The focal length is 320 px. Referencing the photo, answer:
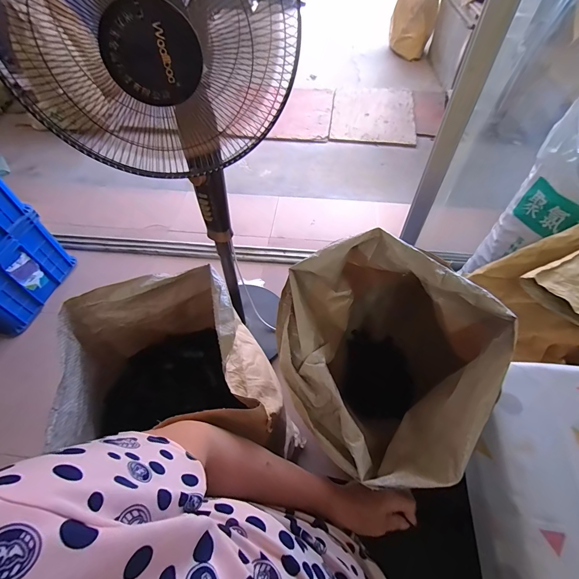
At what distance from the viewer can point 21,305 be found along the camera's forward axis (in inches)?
46.21

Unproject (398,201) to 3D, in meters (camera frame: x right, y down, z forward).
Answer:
(0.549, -0.447, 1.600)

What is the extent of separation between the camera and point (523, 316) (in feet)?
2.790

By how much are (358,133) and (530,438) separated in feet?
6.303

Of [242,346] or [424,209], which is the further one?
[424,209]

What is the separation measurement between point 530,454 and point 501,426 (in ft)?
0.135

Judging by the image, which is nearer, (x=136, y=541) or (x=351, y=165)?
(x=136, y=541)

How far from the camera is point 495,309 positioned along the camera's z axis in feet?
1.304

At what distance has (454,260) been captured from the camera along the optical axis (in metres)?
1.242

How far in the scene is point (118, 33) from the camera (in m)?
0.381

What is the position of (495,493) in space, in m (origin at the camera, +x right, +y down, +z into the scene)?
(0.265, 0.262, 0.406)

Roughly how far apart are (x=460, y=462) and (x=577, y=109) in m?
0.864

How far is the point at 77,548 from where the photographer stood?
150 millimetres

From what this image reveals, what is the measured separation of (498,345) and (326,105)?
209.0 centimetres

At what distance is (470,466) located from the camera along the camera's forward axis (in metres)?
0.439

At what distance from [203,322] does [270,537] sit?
50.3 centimetres

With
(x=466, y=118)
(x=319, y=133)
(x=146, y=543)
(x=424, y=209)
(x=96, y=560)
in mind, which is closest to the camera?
(x=96, y=560)

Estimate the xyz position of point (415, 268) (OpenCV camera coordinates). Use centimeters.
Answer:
(17.5, -2.9, 43.8)

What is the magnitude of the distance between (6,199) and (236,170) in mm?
975

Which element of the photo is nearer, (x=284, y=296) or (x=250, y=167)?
(x=284, y=296)

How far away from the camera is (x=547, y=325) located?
0.804 metres

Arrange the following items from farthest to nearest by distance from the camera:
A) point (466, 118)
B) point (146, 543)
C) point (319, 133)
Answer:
point (319, 133)
point (466, 118)
point (146, 543)

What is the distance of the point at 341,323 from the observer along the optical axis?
640mm
